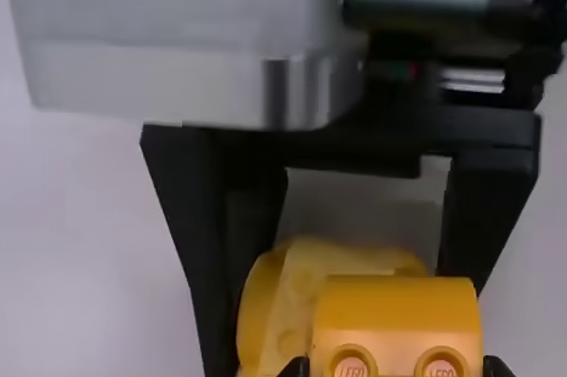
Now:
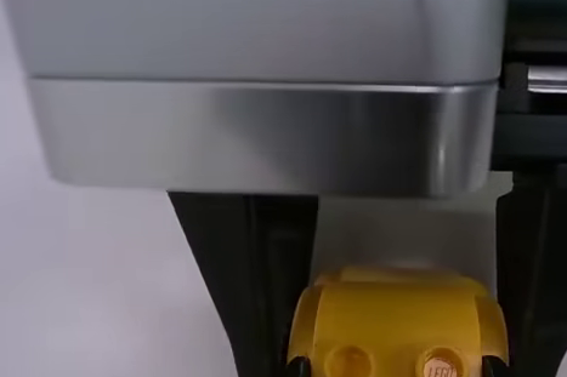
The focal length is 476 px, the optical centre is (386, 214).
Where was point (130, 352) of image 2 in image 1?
[115, 336]
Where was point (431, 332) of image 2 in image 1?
moved
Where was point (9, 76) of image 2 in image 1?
[14, 95]
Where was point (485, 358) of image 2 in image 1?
on the gripper
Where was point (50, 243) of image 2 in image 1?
[47, 241]
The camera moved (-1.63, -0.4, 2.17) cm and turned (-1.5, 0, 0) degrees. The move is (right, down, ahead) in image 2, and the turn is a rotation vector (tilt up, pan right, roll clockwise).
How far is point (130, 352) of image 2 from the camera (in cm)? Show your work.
Match in image 1: (115, 336)
Lens distortion: small
With the camera's turn undone = (115, 336) rotated by (1.5, 0, 0) degrees = (117, 323)
Parallax in y = 323 - 352 = -29 px
Pixels from centre = 323 - 214 = 109 px
Depth = (focal length * move down - pixels from centre * move ahead) / parallax = (476 * (-0.4) - 109 * 2.17) / (-29) = (-190.4 - 236.53) / (-29) = -426.93 / (-29) = 14.7 cm
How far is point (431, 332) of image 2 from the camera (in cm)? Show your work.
Match in image 1: it moved, so can't triangulate
Depth: about 9.3 cm
